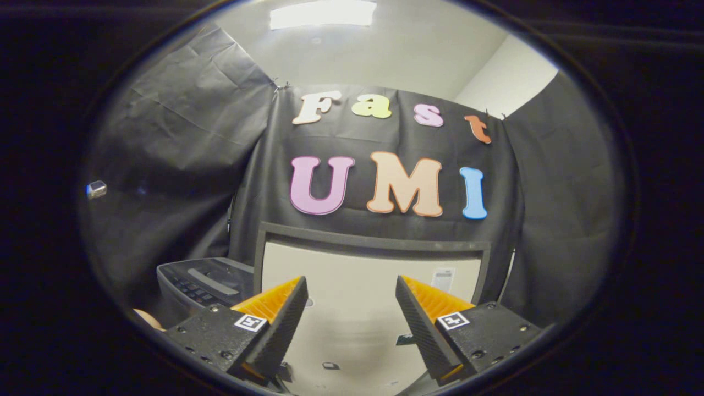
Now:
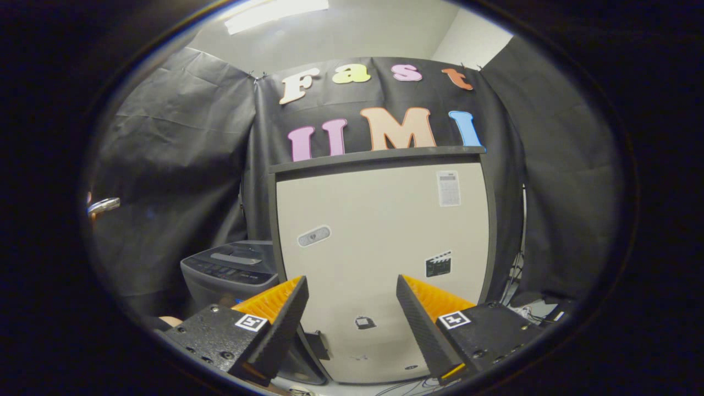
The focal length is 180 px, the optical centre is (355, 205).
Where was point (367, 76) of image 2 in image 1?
[388, 112]
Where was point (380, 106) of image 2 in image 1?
[393, 151]
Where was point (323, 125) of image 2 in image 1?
[330, 160]
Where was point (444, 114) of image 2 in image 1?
[455, 170]
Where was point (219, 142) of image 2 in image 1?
[221, 150]
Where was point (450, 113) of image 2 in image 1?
[461, 170]
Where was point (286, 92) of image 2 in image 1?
[302, 112]
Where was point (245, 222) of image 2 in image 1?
[229, 239]
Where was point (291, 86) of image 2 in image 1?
[309, 106]
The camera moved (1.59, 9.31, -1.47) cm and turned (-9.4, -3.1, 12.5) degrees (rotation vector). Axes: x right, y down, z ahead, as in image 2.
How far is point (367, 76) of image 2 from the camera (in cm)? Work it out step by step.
Match in image 1: (388, 112)
Lens distortion: too large to triangulate
Depth ~ 76.4 cm
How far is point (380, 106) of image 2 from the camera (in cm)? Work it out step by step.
Match in image 1: (393, 151)
Lens distortion: too large to triangulate
Depth ~ 73.3 cm
